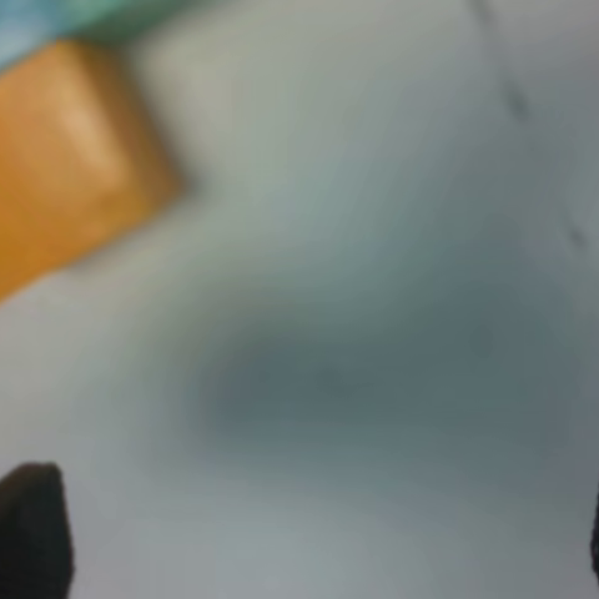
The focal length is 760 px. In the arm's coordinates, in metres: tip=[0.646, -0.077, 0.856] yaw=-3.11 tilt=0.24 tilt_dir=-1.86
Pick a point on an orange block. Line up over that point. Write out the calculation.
Orange block: pixel (48, 162)
Going straight down, the gripper lands at: (272, 356)
Error right in the image ≈ -0.051 m
Error up in the image ≈ 0.050 m
Image right, in the arm's axes = (cos(yaw), sin(yaw)) = (cos(-3.11), sin(-3.11)) = (-1.000, -0.032)
Image up, in the arm's axes = (-sin(yaw), cos(yaw)) = (0.032, -1.000)
Move = error right × image right + error up × image up = -0.051 × (-1.000, -0.032) + 0.050 × (0.032, -1.000) = (0.053, -0.048) m
Goal = tip + move = (0.646, -0.077) + (0.053, -0.048) = (0.699, -0.125) m
Distance to move = √(0.053² + (-0.048)²) = 0.072 m
Lined up before moving (within 0.02 m)? 0.072 ≥ 0.02, so no
